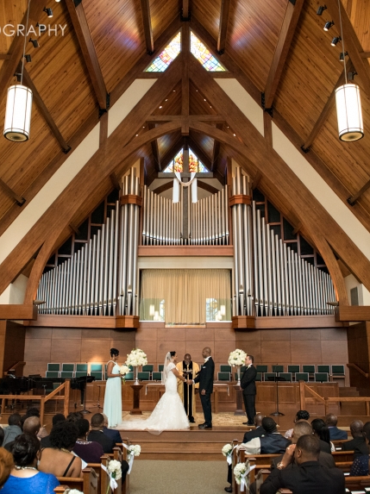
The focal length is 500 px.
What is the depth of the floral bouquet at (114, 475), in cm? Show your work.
Endpoints: (114, 459), (114, 490)
True size ≈ 27.6 cm
Size in pixels = 490 - 459 = 31 px
Distance from the camera = focal length · true size / size in pixels = 500 · 27.6 / 31 = 445.2 cm
